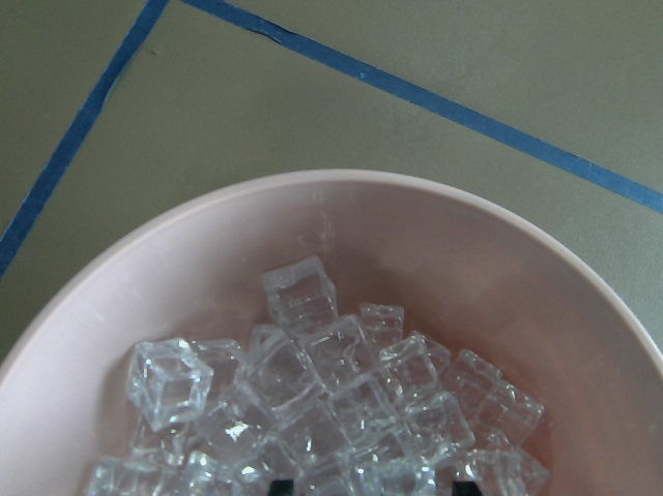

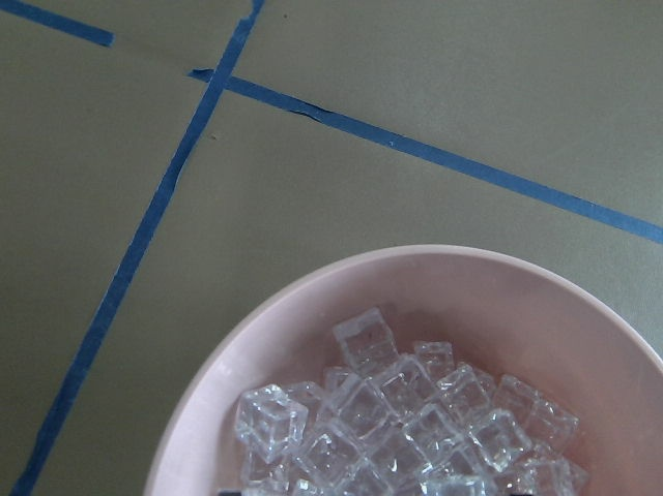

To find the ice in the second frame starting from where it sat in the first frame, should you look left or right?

Right

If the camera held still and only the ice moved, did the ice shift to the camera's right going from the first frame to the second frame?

Yes

